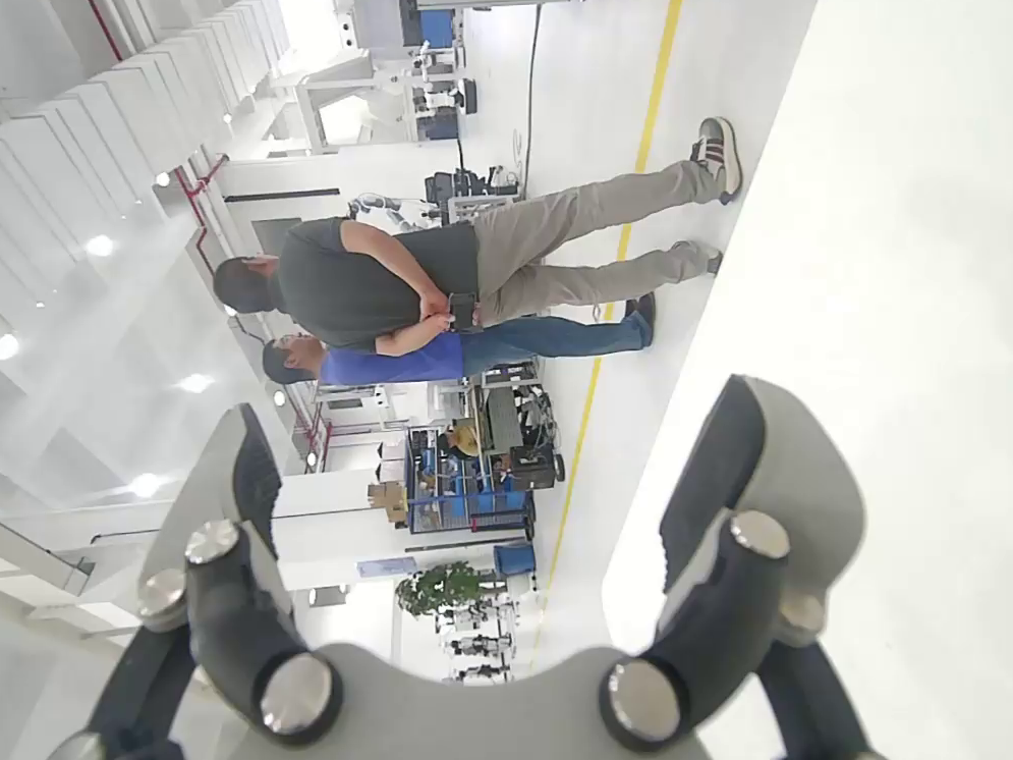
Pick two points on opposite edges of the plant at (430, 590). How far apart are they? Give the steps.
Actual span ≈ 114.7 cm
Edge pixels: (397, 600), (481, 575)
Apparent span = √((481 - 397)² + (600 - 575)²) = 88 px
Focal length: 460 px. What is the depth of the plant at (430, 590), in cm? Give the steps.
Depth = focal length × actual span / apparent span = 460 × 114.7 / 88 = 599.6 cm
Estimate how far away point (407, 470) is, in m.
5.638
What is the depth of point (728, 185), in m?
1.352
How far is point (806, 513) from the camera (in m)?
0.075
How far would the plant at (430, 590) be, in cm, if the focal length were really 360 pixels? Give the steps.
Depth = focal length × actual span / apparent span = 360 × 114.7 / 88 = 469.2 cm
